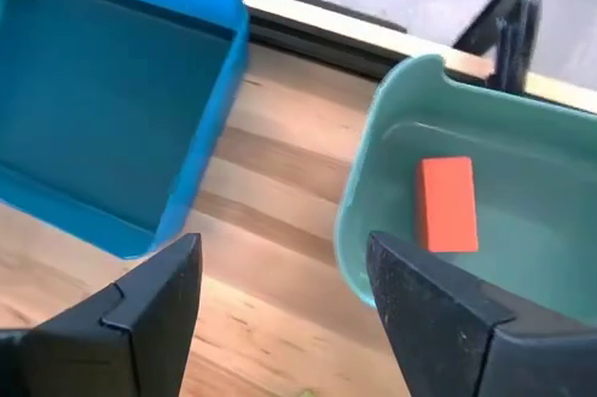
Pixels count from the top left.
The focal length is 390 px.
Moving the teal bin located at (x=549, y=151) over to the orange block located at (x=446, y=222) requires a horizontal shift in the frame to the left.
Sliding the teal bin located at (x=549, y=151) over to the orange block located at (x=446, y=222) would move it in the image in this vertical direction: down.
